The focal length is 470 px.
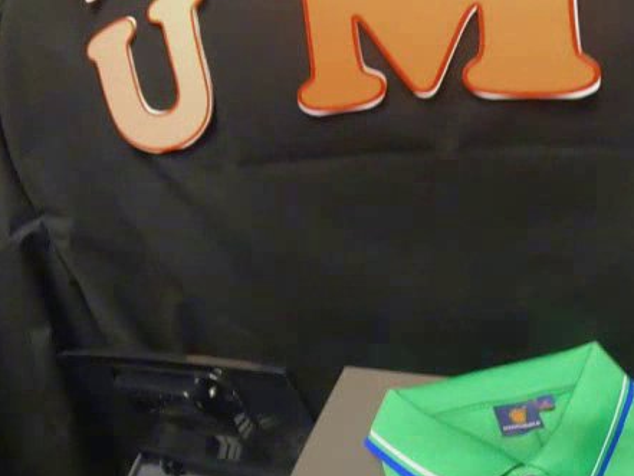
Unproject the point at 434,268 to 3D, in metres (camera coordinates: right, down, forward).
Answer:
(0.180, 0.053, 0.704)

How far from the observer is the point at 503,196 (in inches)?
23.05

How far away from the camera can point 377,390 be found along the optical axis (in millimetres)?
327

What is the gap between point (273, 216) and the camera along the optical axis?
31.01 inches

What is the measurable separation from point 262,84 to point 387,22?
0.207 metres

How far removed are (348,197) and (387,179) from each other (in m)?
0.074

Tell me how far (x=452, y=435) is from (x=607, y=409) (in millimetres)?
89

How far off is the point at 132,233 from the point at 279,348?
44.3 cm

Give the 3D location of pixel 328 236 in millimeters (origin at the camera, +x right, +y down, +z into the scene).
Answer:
(18, -3, 761)

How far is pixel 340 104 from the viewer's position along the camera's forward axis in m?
0.623

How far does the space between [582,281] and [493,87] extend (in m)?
0.342

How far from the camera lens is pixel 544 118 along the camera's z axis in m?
0.505

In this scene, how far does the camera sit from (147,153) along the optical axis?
844 millimetres

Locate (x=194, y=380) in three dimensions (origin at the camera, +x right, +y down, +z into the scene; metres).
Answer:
(-0.129, 0.146, 0.435)

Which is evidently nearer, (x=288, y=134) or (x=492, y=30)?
(x=492, y=30)

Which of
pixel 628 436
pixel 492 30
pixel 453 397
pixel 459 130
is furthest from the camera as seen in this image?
pixel 459 130

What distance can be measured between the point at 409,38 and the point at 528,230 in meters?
0.339

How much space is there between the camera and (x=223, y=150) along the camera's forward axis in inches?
29.85

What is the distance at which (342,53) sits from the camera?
58.2cm

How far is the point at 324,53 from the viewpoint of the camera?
1.946 feet

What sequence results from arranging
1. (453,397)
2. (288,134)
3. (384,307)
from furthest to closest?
1. (384,307)
2. (288,134)
3. (453,397)

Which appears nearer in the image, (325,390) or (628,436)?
(628,436)

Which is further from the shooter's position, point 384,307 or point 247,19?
point 384,307
